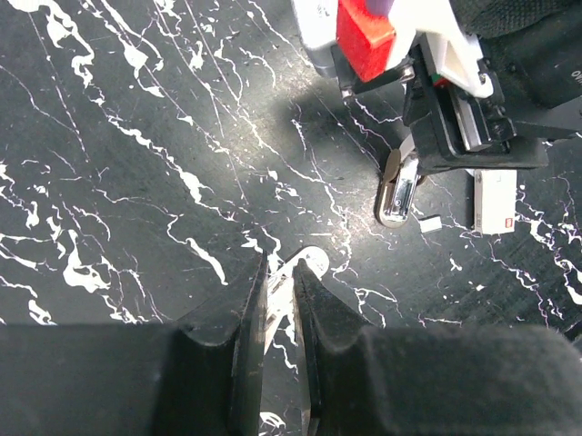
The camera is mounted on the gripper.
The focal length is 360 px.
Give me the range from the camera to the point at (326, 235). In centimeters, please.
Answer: 31.4 centimeters
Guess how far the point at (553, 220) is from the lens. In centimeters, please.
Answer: 32.4 centimeters
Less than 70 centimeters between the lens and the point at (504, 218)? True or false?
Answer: true
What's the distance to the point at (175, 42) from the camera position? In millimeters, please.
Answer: 281 millimeters
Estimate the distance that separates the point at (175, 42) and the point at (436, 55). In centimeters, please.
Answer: 21.7 centimeters
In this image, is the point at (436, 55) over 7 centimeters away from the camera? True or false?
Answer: true
